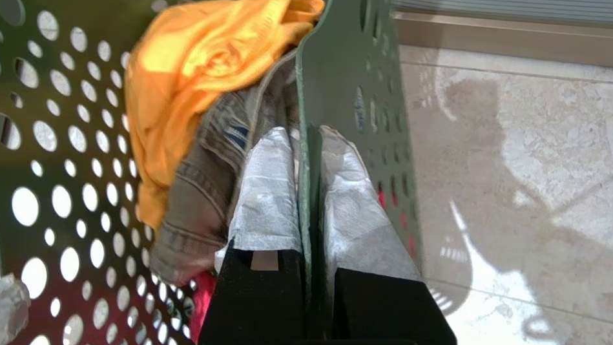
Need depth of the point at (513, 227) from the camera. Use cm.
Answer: Approximately 63.6 cm.
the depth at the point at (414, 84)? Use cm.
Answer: Approximately 66.8 cm.
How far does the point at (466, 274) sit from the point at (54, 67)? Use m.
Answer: Approximately 0.598 m.
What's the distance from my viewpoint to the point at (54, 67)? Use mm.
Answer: Approximately 204 mm.
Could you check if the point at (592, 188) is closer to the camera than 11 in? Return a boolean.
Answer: False
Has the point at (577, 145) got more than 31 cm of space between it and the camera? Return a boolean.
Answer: True
